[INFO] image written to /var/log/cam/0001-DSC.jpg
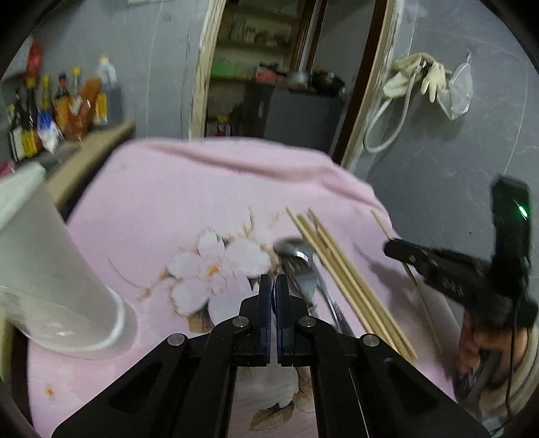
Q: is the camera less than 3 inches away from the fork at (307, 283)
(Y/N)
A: N
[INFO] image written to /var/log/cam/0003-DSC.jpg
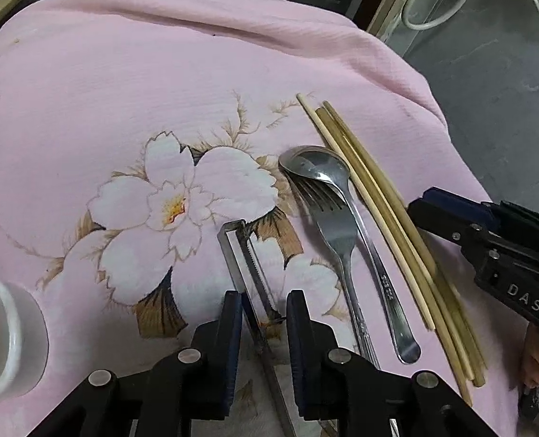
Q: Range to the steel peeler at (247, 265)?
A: ~5.3 inches
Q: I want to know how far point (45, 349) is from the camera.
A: ~3.4 inches
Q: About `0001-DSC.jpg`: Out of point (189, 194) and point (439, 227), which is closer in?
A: point (189, 194)
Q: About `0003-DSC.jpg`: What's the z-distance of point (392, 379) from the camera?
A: ~2.5 inches
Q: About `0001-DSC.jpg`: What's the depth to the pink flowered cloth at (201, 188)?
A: ~10.5 inches
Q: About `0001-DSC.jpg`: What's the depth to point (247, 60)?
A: ~56.5 inches
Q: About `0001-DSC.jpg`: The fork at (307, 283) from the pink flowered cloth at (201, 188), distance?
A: ~7.3 inches
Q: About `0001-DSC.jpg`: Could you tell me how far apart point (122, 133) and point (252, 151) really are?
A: ~17.0 inches
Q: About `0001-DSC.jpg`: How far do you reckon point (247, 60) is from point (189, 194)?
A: ~74.8 inches
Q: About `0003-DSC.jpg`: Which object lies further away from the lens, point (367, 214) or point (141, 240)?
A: point (367, 214)
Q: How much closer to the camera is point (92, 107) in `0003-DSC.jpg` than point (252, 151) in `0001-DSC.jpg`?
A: 8.0 inches
